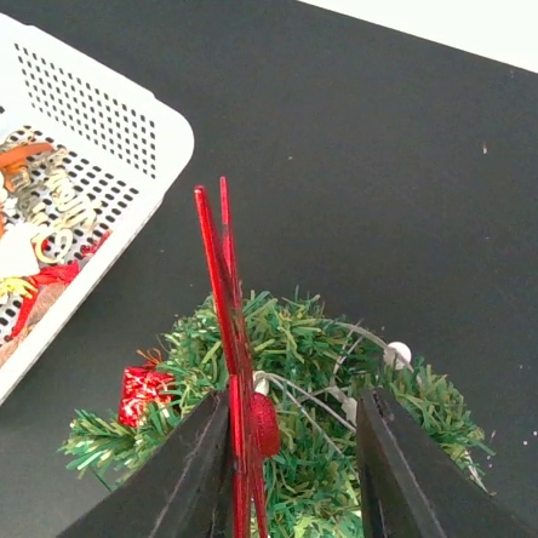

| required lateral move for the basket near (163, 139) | left |
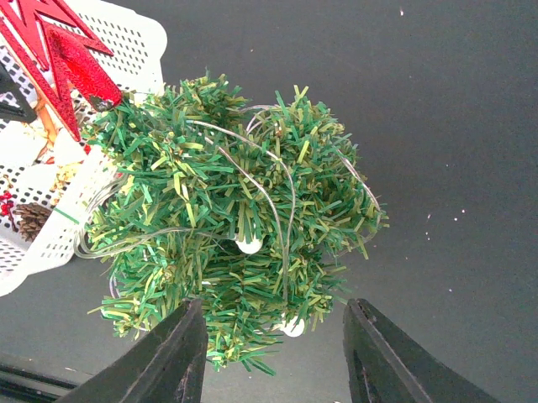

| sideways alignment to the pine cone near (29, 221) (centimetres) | left: 30 |
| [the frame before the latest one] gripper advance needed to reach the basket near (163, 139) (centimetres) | 35 |
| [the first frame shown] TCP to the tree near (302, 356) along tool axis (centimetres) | 10 |
